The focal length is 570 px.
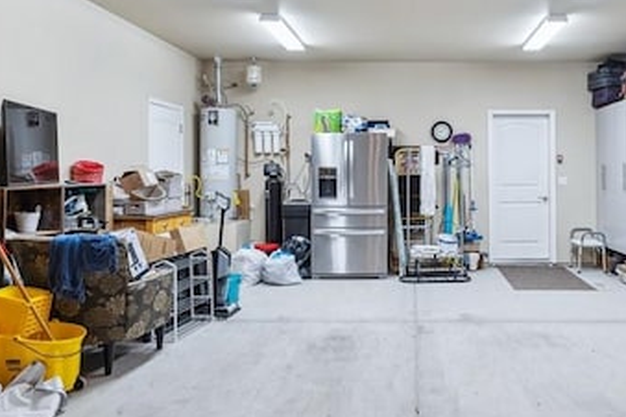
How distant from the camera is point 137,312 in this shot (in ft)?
13.0

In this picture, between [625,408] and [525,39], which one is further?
[525,39]

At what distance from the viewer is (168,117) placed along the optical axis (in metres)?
6.88

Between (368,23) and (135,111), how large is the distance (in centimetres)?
248

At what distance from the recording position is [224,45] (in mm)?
6862

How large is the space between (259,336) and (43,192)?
1.83 meters

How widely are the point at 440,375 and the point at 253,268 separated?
3512 millimetres

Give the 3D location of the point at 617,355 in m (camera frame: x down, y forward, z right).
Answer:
(1.01, 3.67, 2.08)

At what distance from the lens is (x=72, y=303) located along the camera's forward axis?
12.6 feet

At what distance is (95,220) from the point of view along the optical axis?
4601 millimetres

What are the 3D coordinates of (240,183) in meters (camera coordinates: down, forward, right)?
(-0.35, 7.85, -0.90)

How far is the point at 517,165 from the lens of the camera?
7.33 m

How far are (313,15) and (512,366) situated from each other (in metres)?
3.59

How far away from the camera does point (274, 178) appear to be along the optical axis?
752 centimetres

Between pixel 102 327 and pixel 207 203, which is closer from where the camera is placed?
pixel 102 327

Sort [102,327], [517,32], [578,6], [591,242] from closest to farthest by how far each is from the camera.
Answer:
1. [102,327]
2. [578,6]
3. [517,32]
4. [591,242]

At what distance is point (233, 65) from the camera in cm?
777

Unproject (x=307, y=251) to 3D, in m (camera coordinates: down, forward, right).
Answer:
(0.52, 7.13, -0.03)

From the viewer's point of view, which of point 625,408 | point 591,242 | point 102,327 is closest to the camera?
point 625,408

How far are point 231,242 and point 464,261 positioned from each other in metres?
2.79

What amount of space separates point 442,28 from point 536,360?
3.47 meters

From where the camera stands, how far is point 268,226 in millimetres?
7661
